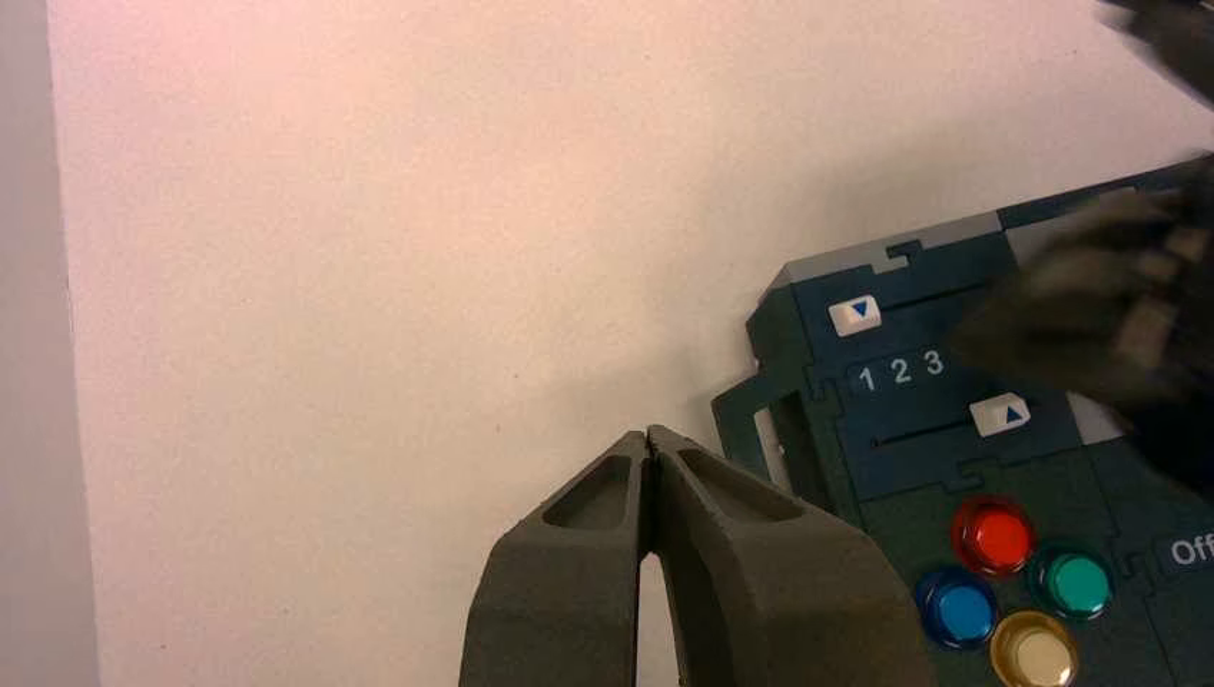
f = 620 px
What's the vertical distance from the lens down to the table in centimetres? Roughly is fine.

It's 37 cm up.

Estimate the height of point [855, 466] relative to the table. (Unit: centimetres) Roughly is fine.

It's 9 cm up.

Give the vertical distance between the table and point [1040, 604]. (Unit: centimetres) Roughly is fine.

It's 9 cm up.

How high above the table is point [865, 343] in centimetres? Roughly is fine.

It's 9 cm up.

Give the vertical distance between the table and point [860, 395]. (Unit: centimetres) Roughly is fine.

It's 9 cm up.

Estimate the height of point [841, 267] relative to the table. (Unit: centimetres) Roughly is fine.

Its height is 9 cm.

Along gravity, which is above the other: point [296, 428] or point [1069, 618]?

It's point [1069, 618].

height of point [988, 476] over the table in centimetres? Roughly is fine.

It's 9 cm up.

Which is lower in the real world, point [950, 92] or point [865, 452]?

Point [950, 92] is lower.

